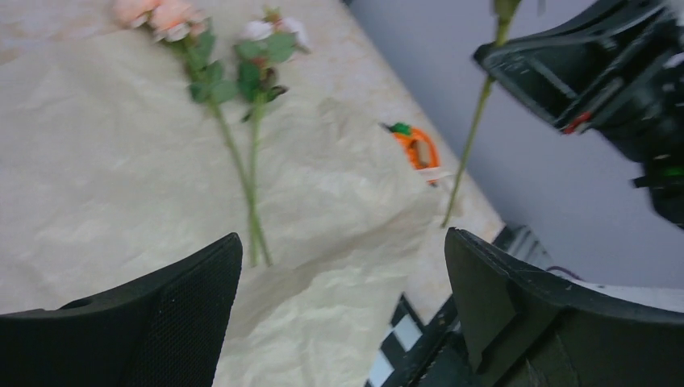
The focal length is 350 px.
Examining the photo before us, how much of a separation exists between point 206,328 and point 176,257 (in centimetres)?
33.1

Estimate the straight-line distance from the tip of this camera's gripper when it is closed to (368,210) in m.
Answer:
0.426

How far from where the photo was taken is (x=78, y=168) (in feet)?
1.266

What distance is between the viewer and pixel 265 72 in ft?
1.836

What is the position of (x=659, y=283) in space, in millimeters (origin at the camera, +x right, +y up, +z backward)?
(628, -181, -694)

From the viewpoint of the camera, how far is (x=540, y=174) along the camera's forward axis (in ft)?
2.501

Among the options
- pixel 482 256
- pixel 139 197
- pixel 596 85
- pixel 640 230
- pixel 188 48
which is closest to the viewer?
pixel 482 256

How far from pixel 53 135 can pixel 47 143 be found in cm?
1.3

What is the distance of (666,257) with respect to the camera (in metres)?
0.670

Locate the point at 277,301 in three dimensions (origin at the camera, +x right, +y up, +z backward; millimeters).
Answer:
(-82, -125, -403)

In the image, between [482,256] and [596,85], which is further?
[596,85]

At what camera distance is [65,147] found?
1.273 feet

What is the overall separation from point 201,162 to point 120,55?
18.6 centimetres

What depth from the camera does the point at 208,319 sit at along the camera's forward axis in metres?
0.111

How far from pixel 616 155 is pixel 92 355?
0.825m

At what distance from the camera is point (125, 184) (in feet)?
1.330

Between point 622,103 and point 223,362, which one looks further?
point 223,362

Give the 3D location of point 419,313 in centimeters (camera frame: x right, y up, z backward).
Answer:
(11.5, -19.1, -55.3)

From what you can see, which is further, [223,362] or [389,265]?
[389,265]

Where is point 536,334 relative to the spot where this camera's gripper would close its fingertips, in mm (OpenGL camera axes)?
(43, -13, 70)

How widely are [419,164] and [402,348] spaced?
0.342 m

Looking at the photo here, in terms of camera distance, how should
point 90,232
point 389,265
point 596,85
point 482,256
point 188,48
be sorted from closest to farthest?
point 482,256 → point 596,85 → point 90,232 → point 389,265 → point 188,48

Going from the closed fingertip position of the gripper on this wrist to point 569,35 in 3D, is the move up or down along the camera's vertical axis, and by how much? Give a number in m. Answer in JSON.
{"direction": "up", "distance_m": 0.136}

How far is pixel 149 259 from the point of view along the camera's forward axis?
386 mm

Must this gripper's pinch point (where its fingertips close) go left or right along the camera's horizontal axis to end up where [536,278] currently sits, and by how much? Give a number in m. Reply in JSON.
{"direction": "right", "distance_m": 0.051}

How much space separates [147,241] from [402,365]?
0.369m

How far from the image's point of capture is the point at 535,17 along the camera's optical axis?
65.6cm
